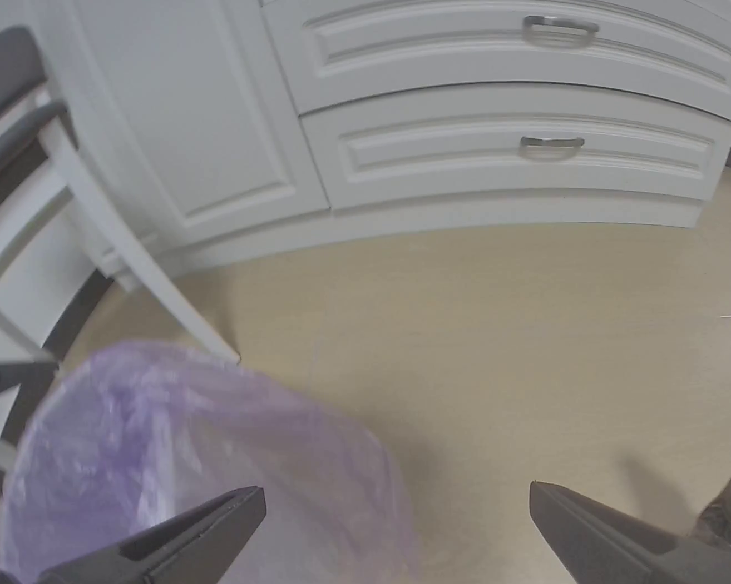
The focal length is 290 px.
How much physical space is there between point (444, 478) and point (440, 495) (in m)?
0.019

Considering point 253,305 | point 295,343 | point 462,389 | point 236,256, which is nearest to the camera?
point 462,389

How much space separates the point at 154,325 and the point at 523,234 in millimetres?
848

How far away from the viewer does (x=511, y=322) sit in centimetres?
37.4

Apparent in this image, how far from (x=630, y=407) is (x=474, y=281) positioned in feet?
0.943

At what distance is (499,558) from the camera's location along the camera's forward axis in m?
0.179

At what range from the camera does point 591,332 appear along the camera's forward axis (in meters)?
0.326

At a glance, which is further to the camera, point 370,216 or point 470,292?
point 370,216

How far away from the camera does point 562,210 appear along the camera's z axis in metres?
0.489

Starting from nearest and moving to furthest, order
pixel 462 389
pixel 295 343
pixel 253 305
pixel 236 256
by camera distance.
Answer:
1. pixel 462 389
2. pixel 295 343
3. pixel 253 305
4. pixel 236 256

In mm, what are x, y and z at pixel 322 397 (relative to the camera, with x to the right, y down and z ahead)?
(-60, 139, 369)

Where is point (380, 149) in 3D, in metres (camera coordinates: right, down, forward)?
(0.022, -0.241, 0.473)

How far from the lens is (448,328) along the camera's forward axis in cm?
39.6

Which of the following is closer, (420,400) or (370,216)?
(420,400)

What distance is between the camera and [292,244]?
0.647m

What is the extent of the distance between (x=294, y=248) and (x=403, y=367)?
0.410 m

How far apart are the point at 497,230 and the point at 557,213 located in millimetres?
128

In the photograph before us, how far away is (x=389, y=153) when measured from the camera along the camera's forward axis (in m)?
0.475

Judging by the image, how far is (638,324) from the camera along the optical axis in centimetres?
30.9

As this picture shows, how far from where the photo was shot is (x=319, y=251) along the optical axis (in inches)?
24.69

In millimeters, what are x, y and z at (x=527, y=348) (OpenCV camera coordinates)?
(213, 68, 339)

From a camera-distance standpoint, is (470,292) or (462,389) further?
(470,292)

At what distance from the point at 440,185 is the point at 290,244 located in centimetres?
34.4
